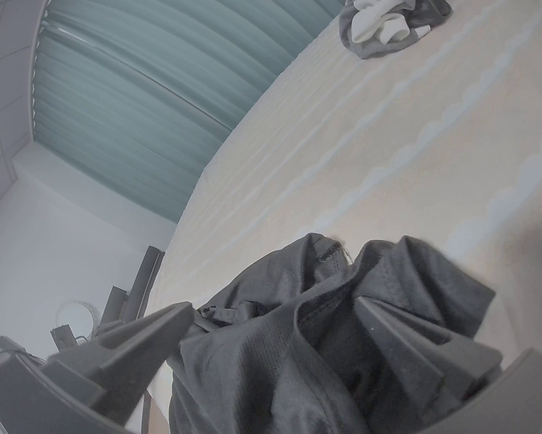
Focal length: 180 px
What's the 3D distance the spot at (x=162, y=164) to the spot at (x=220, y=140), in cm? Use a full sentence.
Going straight from the spot at (x=162, y=164) to the spot at (x=220, y=140) covers 74.3 cm.
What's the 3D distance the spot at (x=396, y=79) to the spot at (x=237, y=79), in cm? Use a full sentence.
Going straight from the spot at (x=396, y=79) to the spot at (x=237, y=79) covers 142.2 cm.
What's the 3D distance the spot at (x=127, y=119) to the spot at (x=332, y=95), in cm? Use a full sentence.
Going straight from the spot at (x=127, y=119) to the spot at (x=332, y=95) covers 196.8 cm.
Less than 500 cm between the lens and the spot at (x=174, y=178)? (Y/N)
Y
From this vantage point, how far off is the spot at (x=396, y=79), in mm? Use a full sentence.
The camera sees the spot at (x=396, y=79) at a depth of 156 mm.
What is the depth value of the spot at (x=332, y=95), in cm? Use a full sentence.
The spot at (x=332, y=95) sits 26.2 cm from the camera.
